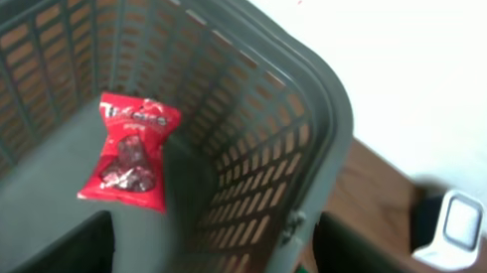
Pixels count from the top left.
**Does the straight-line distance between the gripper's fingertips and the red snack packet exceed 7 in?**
yes

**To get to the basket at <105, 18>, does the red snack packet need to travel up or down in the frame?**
up

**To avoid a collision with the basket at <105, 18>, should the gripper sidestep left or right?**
right

